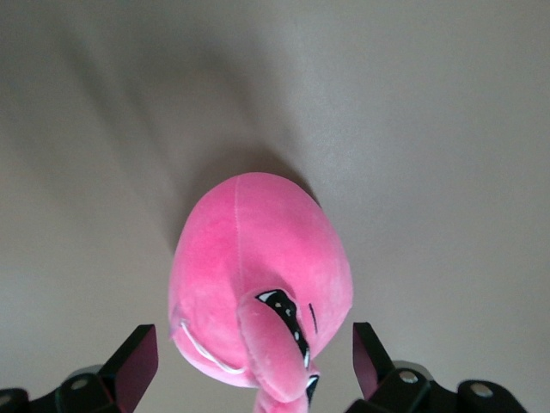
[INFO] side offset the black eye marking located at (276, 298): Right by 0.4 in.
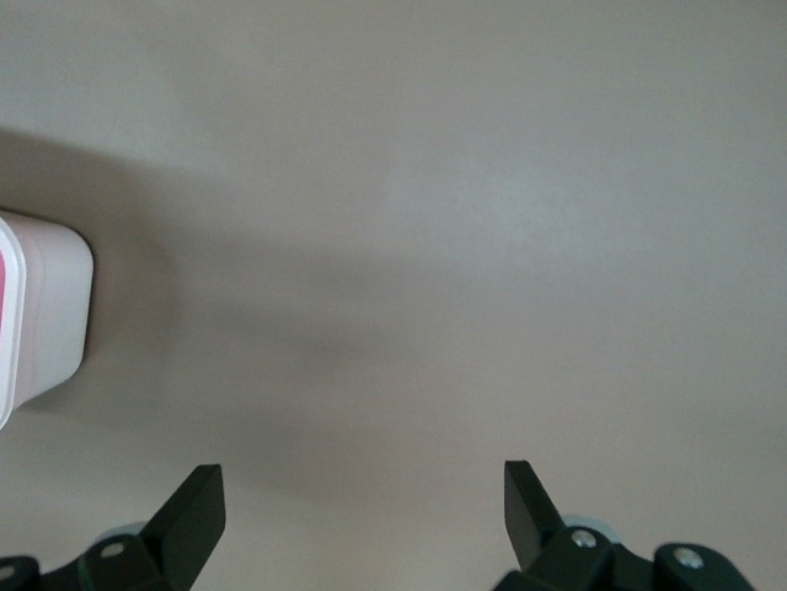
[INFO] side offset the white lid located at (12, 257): Left by 13.1 in.
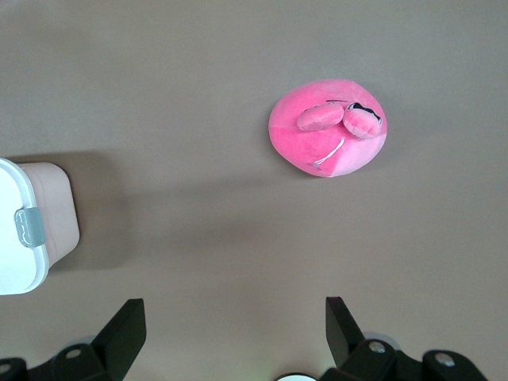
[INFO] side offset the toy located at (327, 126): Right by 4.3 in.
